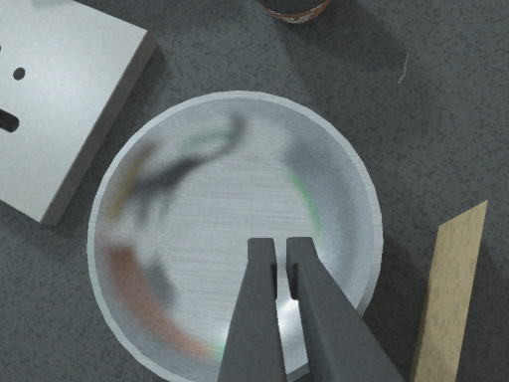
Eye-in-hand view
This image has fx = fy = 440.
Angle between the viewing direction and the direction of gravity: 16 deg
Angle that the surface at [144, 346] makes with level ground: 60 deg
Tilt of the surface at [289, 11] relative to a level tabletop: 80 deg
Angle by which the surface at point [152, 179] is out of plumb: 47 deg
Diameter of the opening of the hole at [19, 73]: 0.3 in
